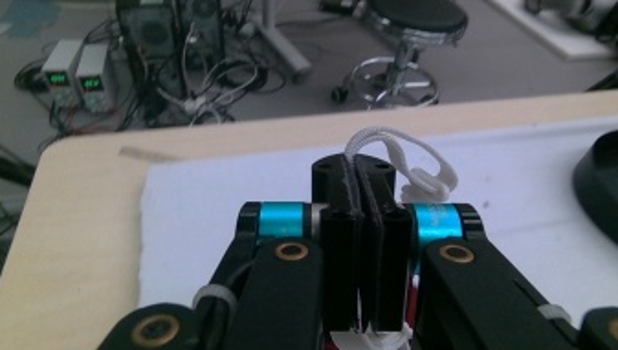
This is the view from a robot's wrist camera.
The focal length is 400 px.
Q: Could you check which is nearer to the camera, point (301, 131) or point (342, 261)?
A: point (342, 261)
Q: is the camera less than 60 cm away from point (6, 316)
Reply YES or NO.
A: YES
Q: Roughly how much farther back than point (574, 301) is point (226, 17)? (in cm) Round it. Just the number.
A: 161
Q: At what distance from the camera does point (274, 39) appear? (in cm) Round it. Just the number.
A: 172
